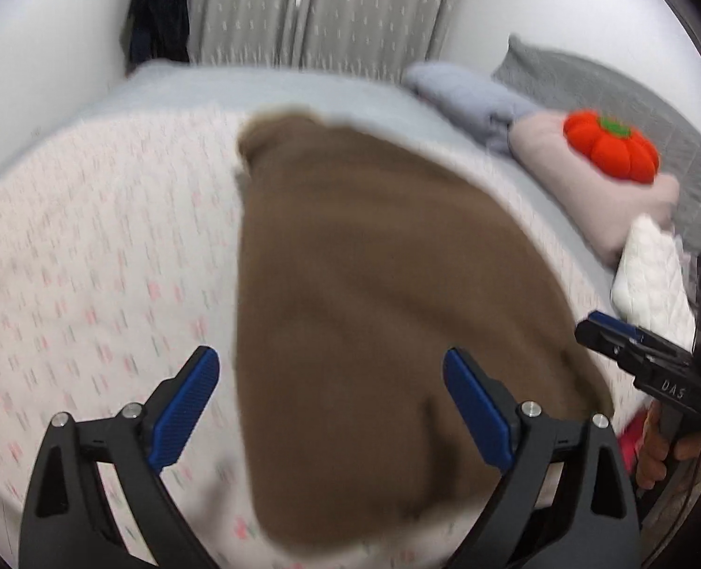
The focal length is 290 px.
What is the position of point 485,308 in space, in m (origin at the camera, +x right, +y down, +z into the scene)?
(0.084, 0.015, 0.165)

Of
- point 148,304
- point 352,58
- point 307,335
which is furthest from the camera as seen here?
point 352,58

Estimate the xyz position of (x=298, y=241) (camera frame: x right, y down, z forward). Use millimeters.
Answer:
(-31, -26, 170)

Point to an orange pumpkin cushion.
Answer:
(612, 146)

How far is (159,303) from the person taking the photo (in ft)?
0.649

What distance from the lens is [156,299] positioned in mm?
199

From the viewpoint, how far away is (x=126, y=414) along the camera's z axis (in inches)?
2.29

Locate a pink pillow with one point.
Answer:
[577,186]

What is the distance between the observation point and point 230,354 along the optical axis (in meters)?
0.191

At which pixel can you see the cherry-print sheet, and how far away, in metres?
(85,256), 0.200 metres

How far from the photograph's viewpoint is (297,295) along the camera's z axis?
5.90 inches

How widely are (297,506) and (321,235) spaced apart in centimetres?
14.8

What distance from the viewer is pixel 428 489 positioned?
0.340 ft

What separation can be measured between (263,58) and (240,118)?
1.923 m

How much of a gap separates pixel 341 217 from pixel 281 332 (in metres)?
0.085

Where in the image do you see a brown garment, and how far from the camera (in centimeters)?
[366,280], 16.0 centimeters

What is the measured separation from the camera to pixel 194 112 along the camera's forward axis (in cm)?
45.3

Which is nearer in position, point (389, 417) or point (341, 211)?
point (389, 417)

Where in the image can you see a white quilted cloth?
[652,275]

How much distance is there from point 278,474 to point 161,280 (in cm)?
19.1

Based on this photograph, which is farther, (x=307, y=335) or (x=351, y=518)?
(x=307, y=335)

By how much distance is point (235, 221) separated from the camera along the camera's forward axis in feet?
0.909
